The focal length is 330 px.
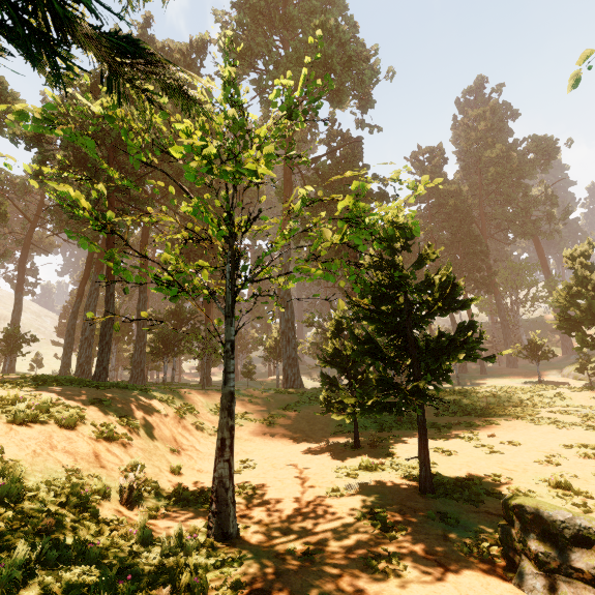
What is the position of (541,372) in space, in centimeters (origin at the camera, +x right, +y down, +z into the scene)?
(3057, 920, 4123)

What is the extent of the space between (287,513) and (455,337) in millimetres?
6565

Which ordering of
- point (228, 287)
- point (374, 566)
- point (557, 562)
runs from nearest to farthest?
point (557, 562)
point (374, 566)
point (228, 287)

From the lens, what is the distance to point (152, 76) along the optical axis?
290 cm

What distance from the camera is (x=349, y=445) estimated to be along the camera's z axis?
15.8 meters

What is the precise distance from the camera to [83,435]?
10.9m

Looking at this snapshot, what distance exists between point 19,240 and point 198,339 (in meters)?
27.8

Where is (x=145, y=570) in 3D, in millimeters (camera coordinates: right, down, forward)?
(-2707, 4859, 6117)

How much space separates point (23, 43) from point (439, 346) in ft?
32.5

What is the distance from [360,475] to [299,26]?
125 ft

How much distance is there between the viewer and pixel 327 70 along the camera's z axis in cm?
2839

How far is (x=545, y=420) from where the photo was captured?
18.4m

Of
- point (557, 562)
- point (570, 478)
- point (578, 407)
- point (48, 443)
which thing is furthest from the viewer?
point (578, 407)

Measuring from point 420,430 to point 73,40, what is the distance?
36.8 ft

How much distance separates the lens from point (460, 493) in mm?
9821

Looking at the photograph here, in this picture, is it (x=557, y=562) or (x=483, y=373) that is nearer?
(x=557, y=562)

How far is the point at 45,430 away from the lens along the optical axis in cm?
999

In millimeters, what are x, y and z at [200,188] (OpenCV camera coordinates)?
(-9153, -10353, 31122)

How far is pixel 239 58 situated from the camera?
97.6ft

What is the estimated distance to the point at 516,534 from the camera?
6188mm

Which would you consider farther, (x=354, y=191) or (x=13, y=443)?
(x=354, y=191)

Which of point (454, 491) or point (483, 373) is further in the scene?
point (483, 373)

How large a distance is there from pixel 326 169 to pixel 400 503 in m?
34.5
